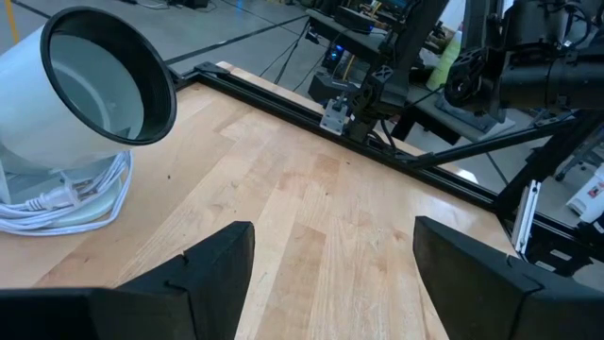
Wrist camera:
1. How far forward along the gripper's pointing direction does the white lamp-like fixture sit relative to the gripper's fingertips? In cm, please. Answer in a sentence.
To be level with the white lamp-like fixture, the gripper must still advance 21.0 cm.
2. on the wrist cam picture how far up or down is the white lamp-like fixture from where the fingers aim
In cm, please. Answer in a sentence.
In tool coordinates, the vertical delta from the gripper's pointing axis to the white lamp-like fixture is 2.5 cm up.
3. Gripper needs to go left or right to reach the white lamp-like fixture? Answer in a sentence.
To line up with the white lamp-like fixture, the gripper must shift left.
